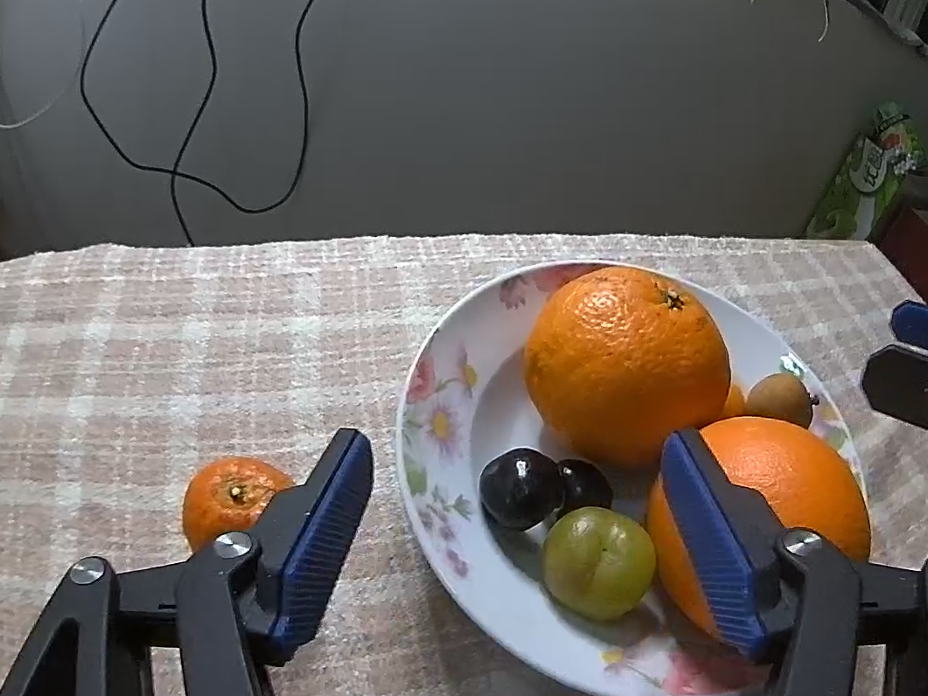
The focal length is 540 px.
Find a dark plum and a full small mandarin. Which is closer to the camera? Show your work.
Dark plum: at (520, 490), depth ≈ 14.9 cm
Full small mandarin: at (227, 499), depth ≈ 12.4 cm
Compare the depths: 12.4 < 14.9
Answer: full small mandarin
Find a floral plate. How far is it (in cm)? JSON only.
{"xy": [442, 416], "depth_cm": 16.8}
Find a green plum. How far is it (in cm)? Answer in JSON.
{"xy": [599, 560], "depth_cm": 13.2}
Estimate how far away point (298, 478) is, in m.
0.166
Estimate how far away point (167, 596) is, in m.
0.061
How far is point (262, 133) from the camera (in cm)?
46.1
